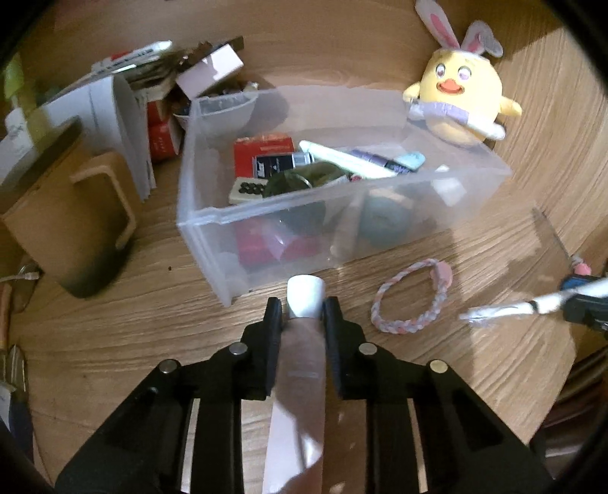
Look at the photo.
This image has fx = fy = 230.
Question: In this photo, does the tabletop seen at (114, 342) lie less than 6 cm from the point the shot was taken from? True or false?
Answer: False

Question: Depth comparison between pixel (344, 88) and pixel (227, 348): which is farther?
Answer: Pixel (344, 88)

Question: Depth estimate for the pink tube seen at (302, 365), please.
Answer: 9.1 cm

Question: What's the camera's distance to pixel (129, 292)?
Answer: 13.6 cm

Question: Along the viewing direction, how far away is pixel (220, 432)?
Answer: 4.2 cm

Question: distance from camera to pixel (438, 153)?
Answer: 22.7 cm

